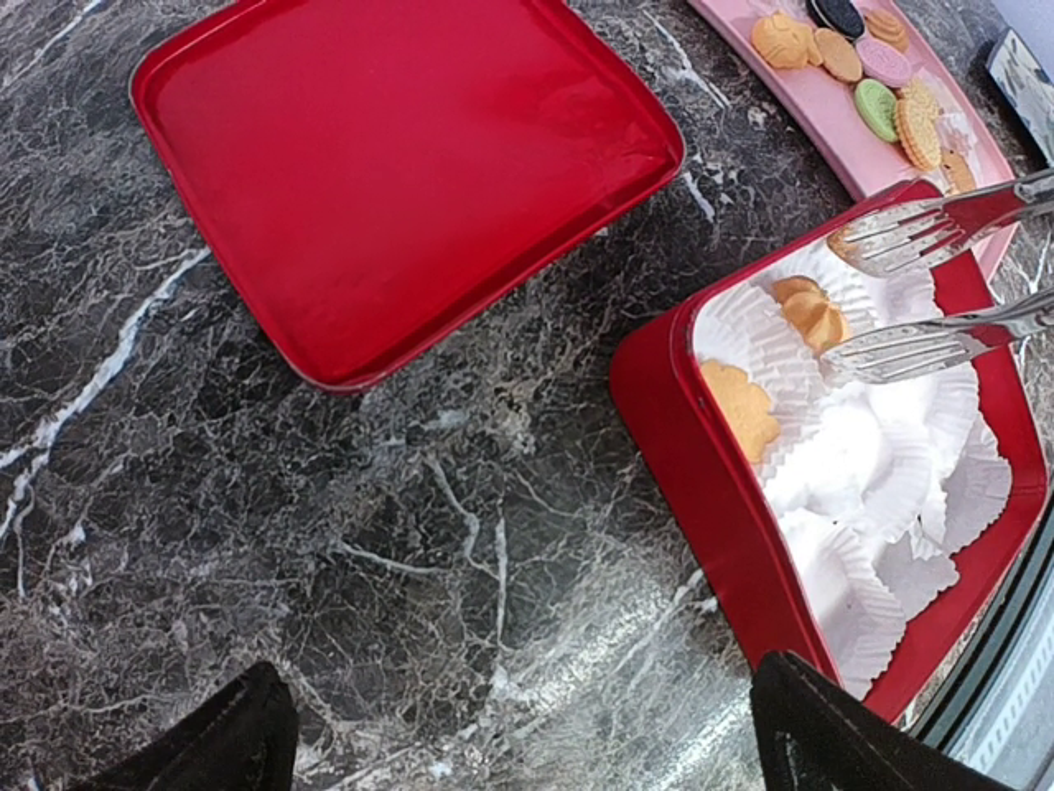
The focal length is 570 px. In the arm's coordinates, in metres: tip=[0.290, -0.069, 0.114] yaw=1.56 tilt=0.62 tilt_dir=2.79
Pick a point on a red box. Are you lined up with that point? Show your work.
Red box: pixel (667, 407)
Going straight down, the gripper lands at: (457, 597)
Error right in the picture ≈ 0.062 m
Error up in the picture ≈ 0.063 m
Picture right, in the arm's axes = (cos(yaw), sin(yaw)) = (cos(1.56), sin(1.56)) = (0.011, 1.000)
Picture up, in the arm's axes = (-sin(yaw), cos(yaw)) = (-1.000, 0.011)
Move = error right * picture right + error up * picture up = 0.062 * (0.011, 1.000) + 0.063 * (-1.000, 0.011) = (-0.062, 0.063) m
Goal = tip + move = (0.290, -0.069) + (-0.062, 0.063) = (0.228, -0.006) m
Length of the move = sqrt((-0.062)^2 + 0.063^2) = 0.088 m
Lined up (within 0.02 m)? 0.088 >= 0.02, so no
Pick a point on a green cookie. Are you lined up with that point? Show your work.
Green cookie: pixel (876, 102)
Going straight down, the gripper lands at: (457, 597)
Error right in the picture ≈ 0.249 m
Error up in the picture ≈ 0.258 m
Picture right, in the arm's axes = (cos(yaw), sin(yaw)) = (cos(1.56), sin(1.56)) = (0.011, 1.000)
Picture up, in the arm's axes = (-sin(yaw), cos(yaw)) = (-1.000, 0.011)
Move = error right * picture right + error up * picture up = 0.249 * (0.011, 1.000) + 0.258 * (-1.000, 0.011) = (-0.255, 0.252) m
Goal = tip + move = (0.290, -0.069) + (-0.255, 0.252) = (0.035, 0.183) m
Length of the move = sqrt((-0.255)^2 + 0.252^2) = 0.359 m
Lined up (within 0.02 m)? 0.359 >= 0.02, so no
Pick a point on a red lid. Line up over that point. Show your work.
Red lid: pixel (382, 160)
Going straight down, the gripper lands at: (457, 597)
Error right in the picture ≈ -0.031 m
Error up in the picture ≈ 0.164 m
Picture right, in the arm's axes = (cos(yaw), sin(yaw)) = (cos(1.56), sin(1.56)) = (0.011, 1.000)
Picture up, in the arm's axes = (-sin(yaw), cos(yaw)) = (-1.000, 0.011)
Move = error right * picture right + error up * picture up = -0.031 * (0.011, 1.000) + 0.164 * (-1.000, 0.011) = (-0.164, -0.029) m
Goal = tip + move = (0.290, -0.069) + (-0.164, -0.029) = (0.126, -0.098) m
Length of the move = sqrt((-0.164)^2 + (-0.029)^2) = 0.167 m
Already lined up (within 0.02 m)? 0.167 >= 0.02, so no
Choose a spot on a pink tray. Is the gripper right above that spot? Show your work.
Pink tray: pixel (868, 165)
Going straight down, the gripper lands at: (457, 597)
Error right in the picture ≈ 0.231 m
Error up in the picture ≈ 0.211 m
Picture right, in the arm's axes = (cos(yaw), sin(yaw)) = (cos(1.56), sin(1.56)) = (0.011, 1.000)
Picture up, in the arm's axes = (-sin(yaw), cos(yaw)) = (-1.000, 0.011)
Move = error right * picture right + error up * picture up = 0.231 * (0.011, 1.000) + 0.211 * (-1.000, 0.011) = (-0.208, 0.233) m
Goal = tip + move = (0.290, -0.069) + (-0.208, 0.233) = (0.082, 0.164) m
Length of the move = sqrt((-0.208)^2 + 0.233^2) = 0.312 m
Lined up (within 0.02 m)? 0.312 >= 0.02, so no
